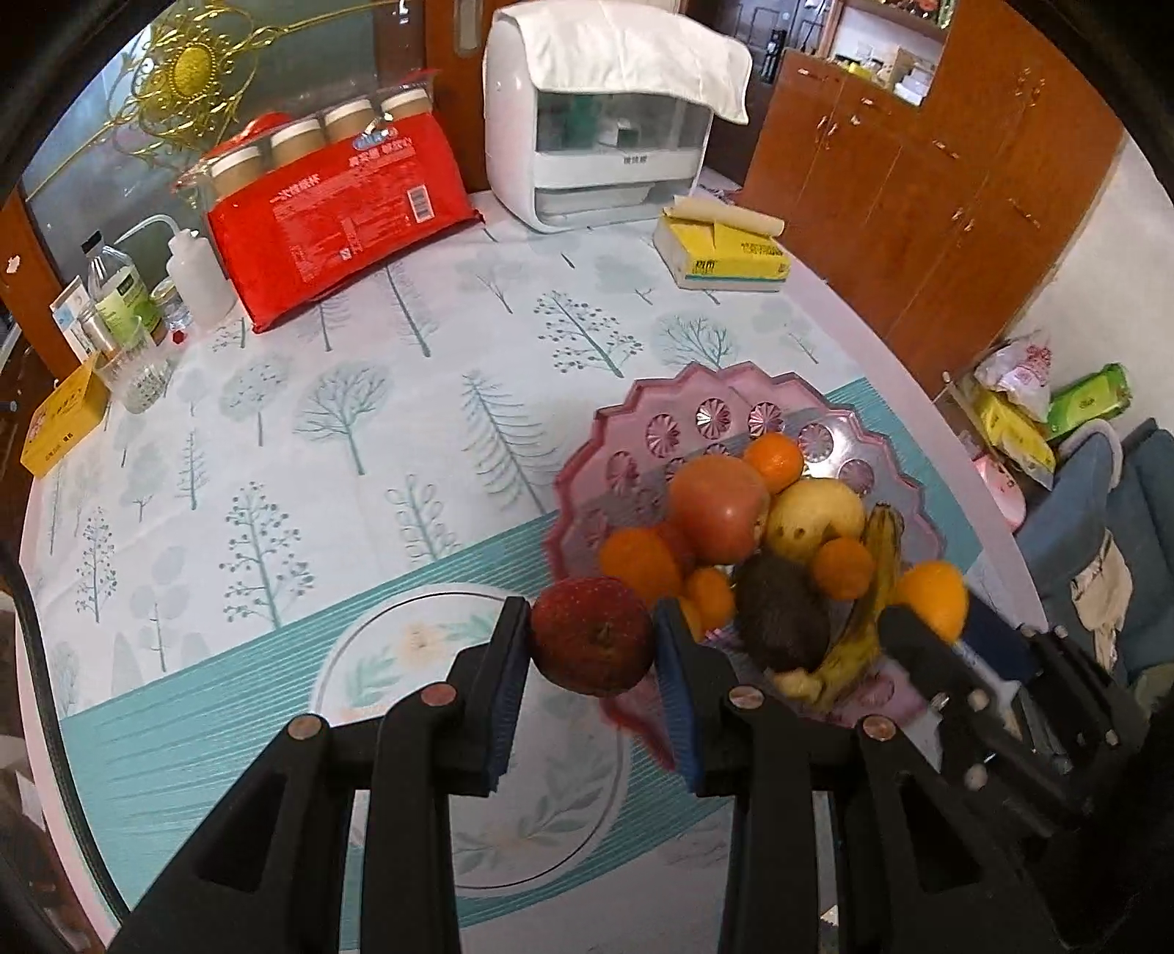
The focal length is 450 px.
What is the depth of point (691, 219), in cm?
41.5
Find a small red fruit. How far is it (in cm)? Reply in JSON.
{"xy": [593, 641], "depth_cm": 10.4}
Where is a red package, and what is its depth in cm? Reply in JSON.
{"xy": [323, 216], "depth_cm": 33.4}
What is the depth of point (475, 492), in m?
0.315
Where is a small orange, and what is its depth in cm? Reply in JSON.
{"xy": [772, 455], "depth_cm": 28.1}
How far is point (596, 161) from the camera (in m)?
0.390
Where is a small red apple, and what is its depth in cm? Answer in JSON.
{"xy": [719, 498], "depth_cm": 25.7}
